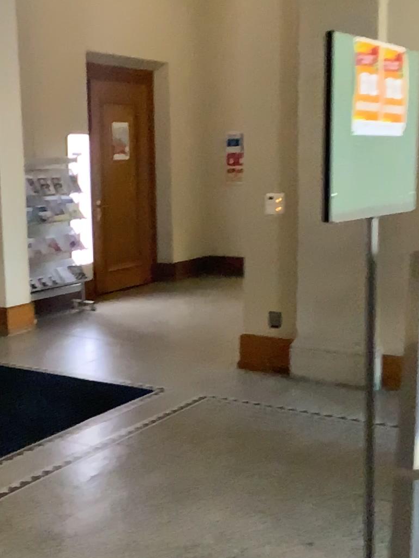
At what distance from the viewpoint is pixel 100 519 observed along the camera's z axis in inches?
146

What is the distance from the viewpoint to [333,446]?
4614 mm

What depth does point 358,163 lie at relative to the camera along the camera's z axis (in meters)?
1.99

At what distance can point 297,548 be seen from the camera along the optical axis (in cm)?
343

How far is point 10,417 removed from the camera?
4939 millimetres

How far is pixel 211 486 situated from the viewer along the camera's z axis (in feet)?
13.3

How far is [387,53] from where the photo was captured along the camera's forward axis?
6.67 ft

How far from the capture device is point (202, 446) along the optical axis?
15.1 feet
